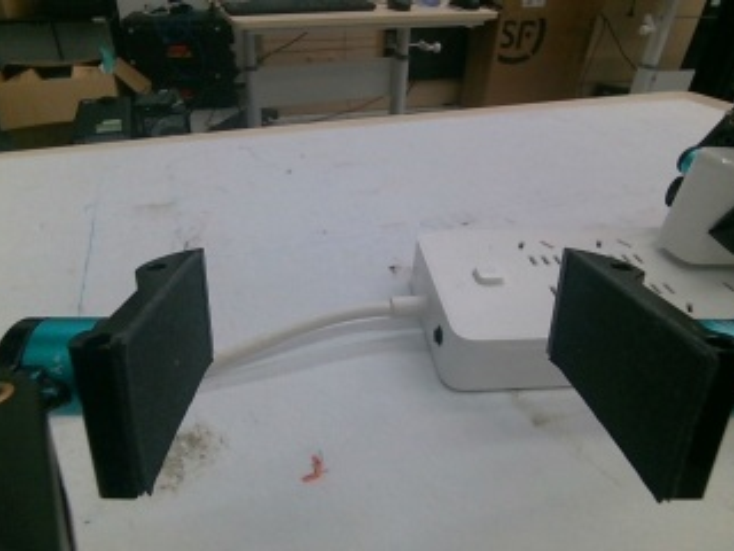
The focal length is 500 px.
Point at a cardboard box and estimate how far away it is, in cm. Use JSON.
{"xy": [528, 47], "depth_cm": 243.5}
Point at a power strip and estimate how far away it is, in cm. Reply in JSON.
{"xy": [487, 269], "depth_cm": 23.2}
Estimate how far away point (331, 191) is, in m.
0.37
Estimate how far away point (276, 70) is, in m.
1.83
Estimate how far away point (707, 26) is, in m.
2.74
